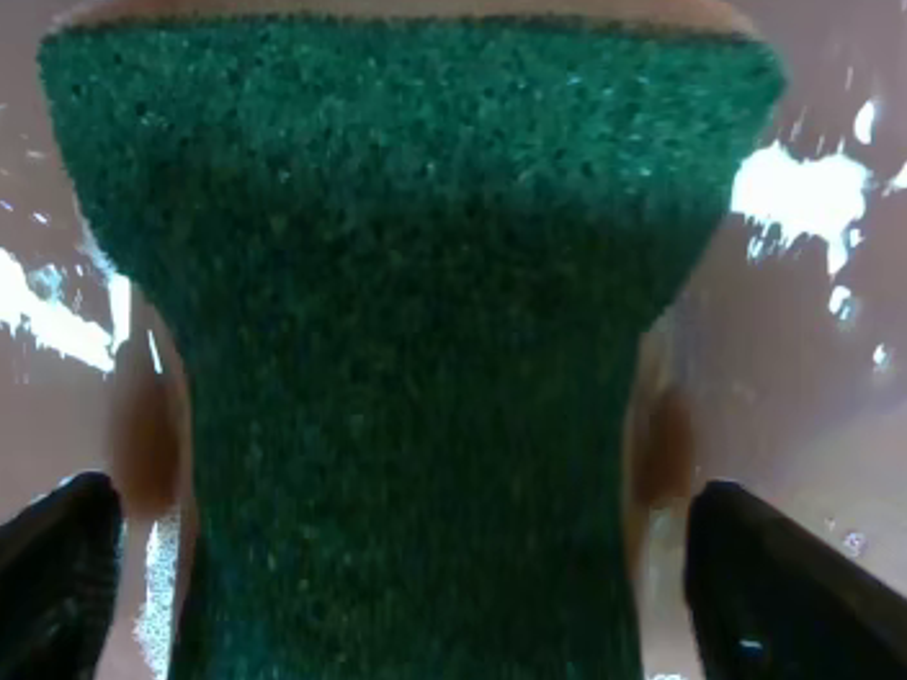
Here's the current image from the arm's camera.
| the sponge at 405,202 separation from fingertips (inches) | 1.7 |
